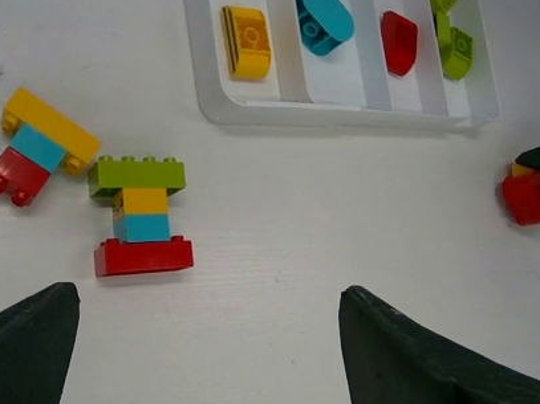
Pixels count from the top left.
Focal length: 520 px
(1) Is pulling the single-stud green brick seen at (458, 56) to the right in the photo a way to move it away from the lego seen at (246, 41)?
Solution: Yes.
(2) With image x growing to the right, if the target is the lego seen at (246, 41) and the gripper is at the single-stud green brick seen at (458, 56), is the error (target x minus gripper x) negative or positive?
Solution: Negative.
